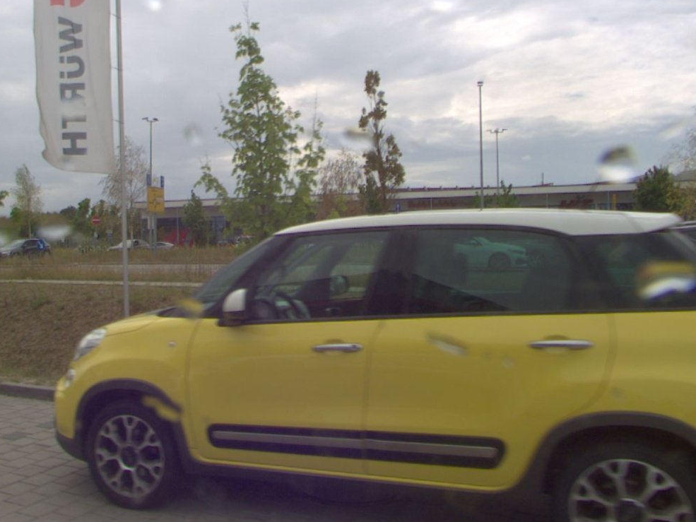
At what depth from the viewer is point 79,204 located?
63043mm

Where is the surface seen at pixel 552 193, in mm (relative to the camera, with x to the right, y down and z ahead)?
(22703, -7453, 83030)

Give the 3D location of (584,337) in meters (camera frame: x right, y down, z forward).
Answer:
(1.06, 0.34, 3.38)

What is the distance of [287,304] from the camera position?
3.89 m

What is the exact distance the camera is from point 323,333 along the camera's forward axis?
3657 mm

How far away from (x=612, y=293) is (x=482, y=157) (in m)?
42.9

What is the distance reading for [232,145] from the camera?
10.5 metres

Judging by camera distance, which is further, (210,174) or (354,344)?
(210,174)

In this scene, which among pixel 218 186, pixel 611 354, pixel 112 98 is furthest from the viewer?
pixel 112 98

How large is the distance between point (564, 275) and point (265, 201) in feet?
23.8

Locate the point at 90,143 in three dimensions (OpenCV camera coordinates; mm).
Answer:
(-4684, -2071, 12091)

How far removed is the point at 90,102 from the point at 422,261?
1018 centimetres

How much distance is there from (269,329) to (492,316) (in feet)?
3.75

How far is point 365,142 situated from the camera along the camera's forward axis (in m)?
19.2

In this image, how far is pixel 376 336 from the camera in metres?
3.57

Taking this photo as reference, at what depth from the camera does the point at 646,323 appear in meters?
3.35

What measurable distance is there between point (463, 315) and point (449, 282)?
17 centimetres

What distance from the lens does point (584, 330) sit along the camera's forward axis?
338 cm

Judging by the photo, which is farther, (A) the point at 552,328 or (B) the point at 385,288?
(B) the point at 385,288

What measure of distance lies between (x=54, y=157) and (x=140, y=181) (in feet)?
115

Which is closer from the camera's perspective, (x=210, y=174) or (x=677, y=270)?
(x=677, y=270)

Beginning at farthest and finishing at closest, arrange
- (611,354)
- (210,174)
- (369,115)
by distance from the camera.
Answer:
(369,115), (210,174), (611,354)

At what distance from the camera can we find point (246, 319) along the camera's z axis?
3657 mm
